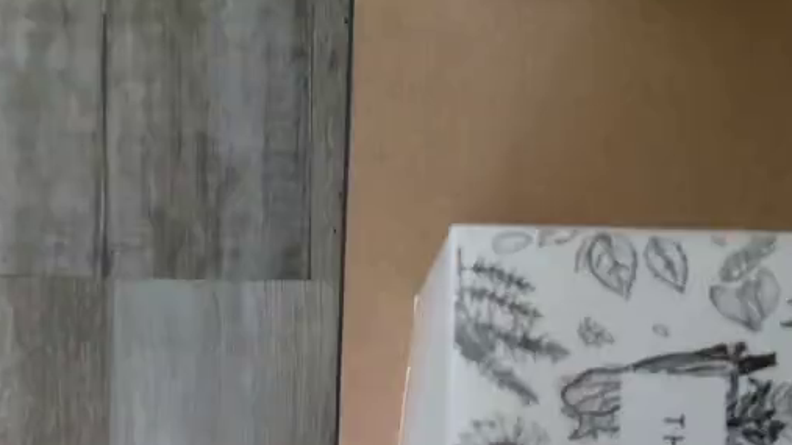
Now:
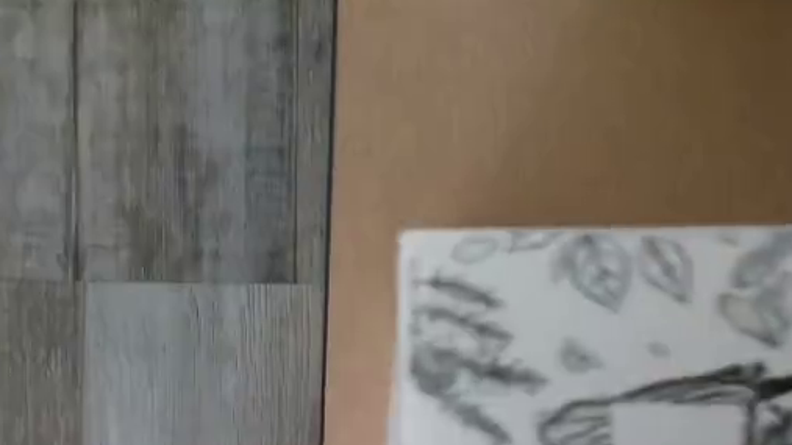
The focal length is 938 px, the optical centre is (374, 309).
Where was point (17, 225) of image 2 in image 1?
[49, 225]
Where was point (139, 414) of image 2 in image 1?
[163, 403]
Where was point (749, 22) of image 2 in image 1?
[732, 39]
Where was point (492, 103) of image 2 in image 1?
[496, 113]
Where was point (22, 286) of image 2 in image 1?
[54, 283]
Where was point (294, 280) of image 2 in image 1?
[308, 276]
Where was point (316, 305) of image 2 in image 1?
[329, 301]
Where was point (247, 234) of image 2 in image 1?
[265, 235]
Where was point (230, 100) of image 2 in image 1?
[249, 109]
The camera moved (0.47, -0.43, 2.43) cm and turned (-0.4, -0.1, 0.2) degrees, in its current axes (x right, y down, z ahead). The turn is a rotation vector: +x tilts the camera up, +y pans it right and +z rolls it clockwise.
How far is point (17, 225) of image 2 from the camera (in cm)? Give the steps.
Match in image 1: (49, 225)
Lens distortion: small
Corrected for the turn = (49, 225) rotated by (0.4, 0.1, -0.2) degrees = (50, 220)
Shift in x = 50 - 17 = 33 px
Pixels from centre = 50 - 374 = -324 px
Depth = (focal length * move right - pixels from centre * move ahead) / shift = (938 * 0.47 - (-324) * 2.43) / 33 = (440.86 - (-787.32)) / 33 = 1228.18 / 33 = 37.2 cm
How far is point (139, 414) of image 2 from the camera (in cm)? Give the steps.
Match in image 1: (163, 403)
Lens distortion: small
Corrected for the turn = (163, 403) rotated by (0.4, 0.1, -0.2) degrees = (165, 397)
Shift in x = 165 - 139 = 26 px
Pixels from centre = 165 - 374 = -209 px
Depth = (focal length * move right - pixels from centre * move ahead) / shift = (938 * 0.47 - (-209) * 2.43) / 26 = (440.86 - (-507.87)) / 26 = 948.73 / 26 = 36.5 cm
